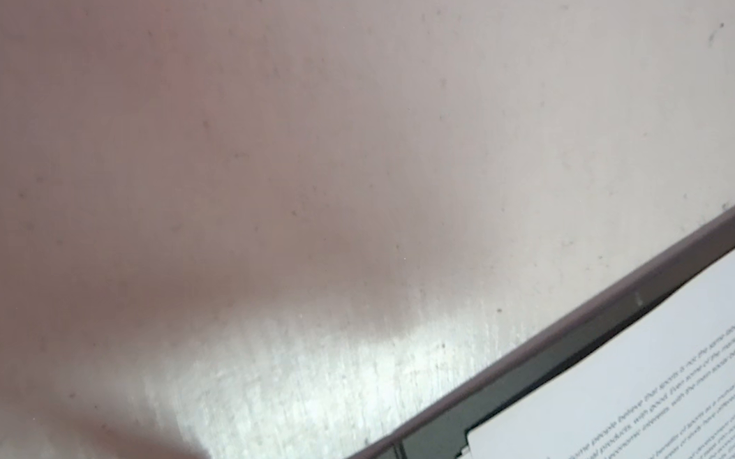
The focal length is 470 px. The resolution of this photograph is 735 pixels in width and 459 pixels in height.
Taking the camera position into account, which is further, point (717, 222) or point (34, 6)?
point (717, 222)

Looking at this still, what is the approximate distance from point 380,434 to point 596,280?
0.076 m

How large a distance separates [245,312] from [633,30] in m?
0.113

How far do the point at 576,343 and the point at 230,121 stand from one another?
0.116m

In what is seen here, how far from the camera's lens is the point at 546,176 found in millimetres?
117

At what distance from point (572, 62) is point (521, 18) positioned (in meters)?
0.019

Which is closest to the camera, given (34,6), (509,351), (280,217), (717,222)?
(34,6)

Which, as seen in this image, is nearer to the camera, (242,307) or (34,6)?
(34,6)

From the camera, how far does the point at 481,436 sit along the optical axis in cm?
13.3

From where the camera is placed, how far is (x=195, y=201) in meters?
0.084

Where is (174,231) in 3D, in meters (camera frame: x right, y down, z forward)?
(-0.034, 0.001, 0.084)

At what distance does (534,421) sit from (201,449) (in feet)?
0.321

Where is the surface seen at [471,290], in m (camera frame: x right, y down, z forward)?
(0.026, 0.014, 0.117)

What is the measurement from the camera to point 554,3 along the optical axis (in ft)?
0.344

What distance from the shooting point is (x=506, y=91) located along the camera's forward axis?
0.106 m

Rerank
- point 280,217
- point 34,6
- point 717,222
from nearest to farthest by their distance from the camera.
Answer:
point 34,6 < point 280,217 < point 717,222

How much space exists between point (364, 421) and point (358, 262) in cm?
3.9

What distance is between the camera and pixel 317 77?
3.44 inches

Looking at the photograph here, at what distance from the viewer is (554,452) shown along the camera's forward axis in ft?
0.495

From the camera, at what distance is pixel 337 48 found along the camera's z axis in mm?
87

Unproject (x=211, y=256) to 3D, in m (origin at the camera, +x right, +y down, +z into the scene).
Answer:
(-0.029, 0.005, 0.087)

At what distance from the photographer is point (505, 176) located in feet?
0.367

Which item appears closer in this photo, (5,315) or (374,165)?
(5,315)
